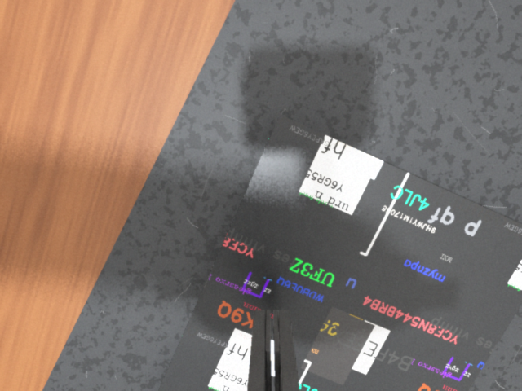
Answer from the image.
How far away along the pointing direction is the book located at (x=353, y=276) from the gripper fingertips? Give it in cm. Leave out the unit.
1.7

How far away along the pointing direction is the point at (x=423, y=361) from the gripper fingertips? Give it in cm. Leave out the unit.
1.9

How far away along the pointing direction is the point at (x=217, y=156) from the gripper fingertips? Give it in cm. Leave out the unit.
2.7

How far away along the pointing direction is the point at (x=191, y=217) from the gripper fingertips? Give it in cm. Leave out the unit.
2.7

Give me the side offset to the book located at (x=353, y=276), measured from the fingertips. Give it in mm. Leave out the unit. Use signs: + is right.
+37

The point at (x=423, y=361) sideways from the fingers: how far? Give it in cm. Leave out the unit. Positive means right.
+7.2

